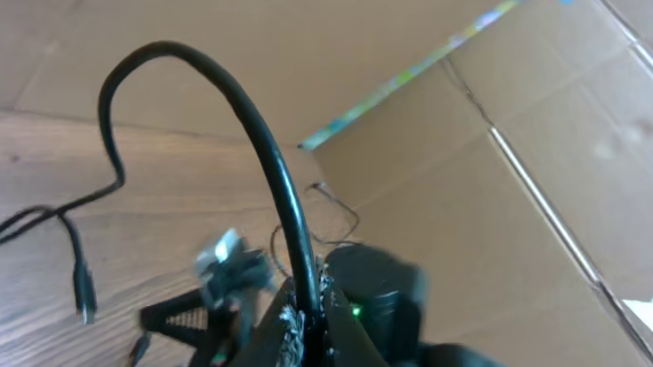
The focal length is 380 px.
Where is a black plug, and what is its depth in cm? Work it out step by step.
Location: (86, 306)
Edges: (80, 260), (89, 324)
Apparent size = sqrt((89 - 80)**2 + (324 - 260)**2) = 65 px
Physical size ~ 7.4 cm
Depth = focal length * physical size / apparent size = 380 * 7.4 / 65 = 43.3 cm
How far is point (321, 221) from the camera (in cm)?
92.7
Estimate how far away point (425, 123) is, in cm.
93.5
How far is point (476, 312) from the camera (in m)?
0.864
